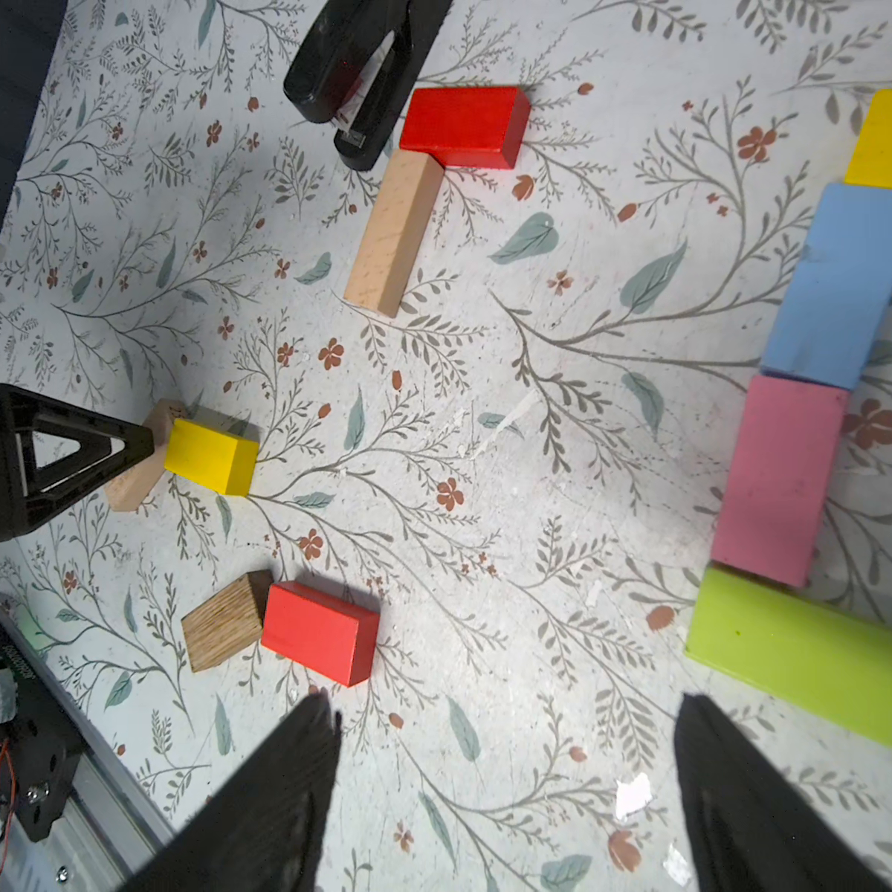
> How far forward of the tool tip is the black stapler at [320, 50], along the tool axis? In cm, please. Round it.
roughly 22 centimeters
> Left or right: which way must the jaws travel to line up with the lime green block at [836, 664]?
right
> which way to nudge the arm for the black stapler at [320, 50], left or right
left
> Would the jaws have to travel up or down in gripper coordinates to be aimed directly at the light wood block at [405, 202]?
up
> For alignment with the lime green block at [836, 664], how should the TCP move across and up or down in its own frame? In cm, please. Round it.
right 10 centimeters, then down 4 centimeters
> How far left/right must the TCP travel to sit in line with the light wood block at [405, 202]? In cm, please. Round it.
left 5 centimeters
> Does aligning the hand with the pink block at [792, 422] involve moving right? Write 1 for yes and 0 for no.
1
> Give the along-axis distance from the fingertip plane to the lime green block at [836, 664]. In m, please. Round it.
roughly 0.05 meters
